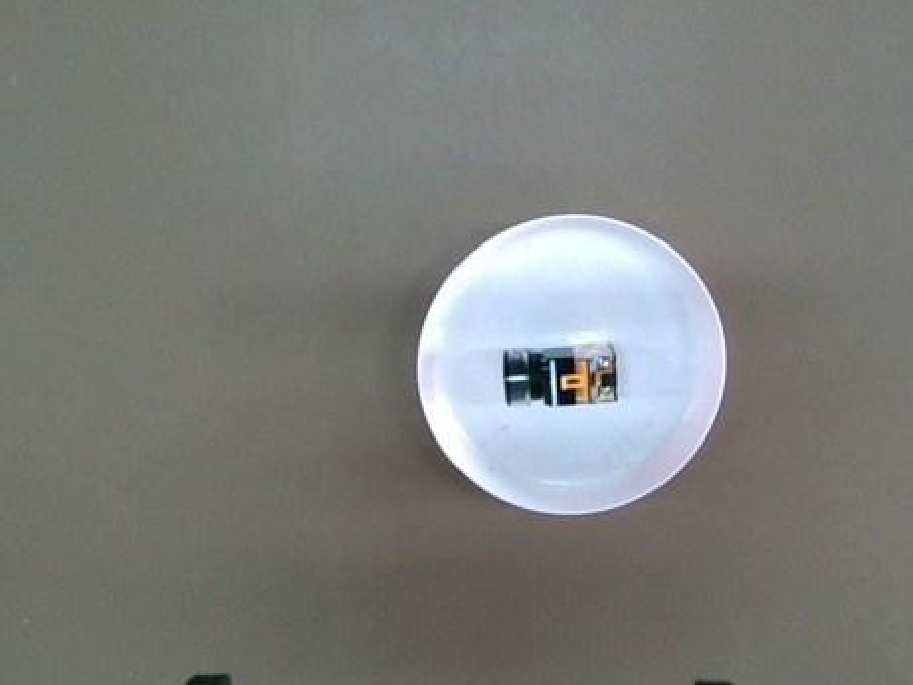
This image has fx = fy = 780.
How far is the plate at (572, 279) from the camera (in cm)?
47.3
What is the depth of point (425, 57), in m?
0.43
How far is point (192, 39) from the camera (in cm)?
43.0
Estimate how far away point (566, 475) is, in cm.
50.6
